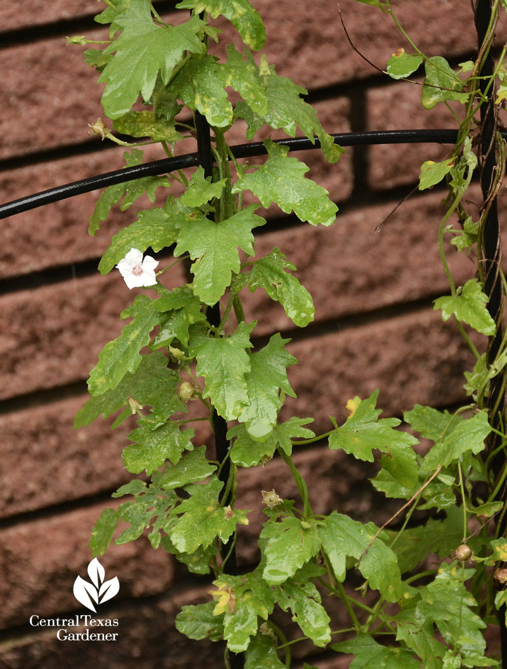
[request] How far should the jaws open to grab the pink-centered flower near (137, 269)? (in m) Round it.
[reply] Just about 0.02 metres.
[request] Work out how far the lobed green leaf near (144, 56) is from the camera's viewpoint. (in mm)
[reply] The depth is 465 millimetres.
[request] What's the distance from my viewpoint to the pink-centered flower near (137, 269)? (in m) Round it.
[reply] Somewhere near 0.52 metres.
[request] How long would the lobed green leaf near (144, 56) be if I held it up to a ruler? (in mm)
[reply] Approximately 64 millimetres.
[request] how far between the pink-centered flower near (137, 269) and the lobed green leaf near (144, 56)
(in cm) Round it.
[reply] I'd say 11 centimetres.
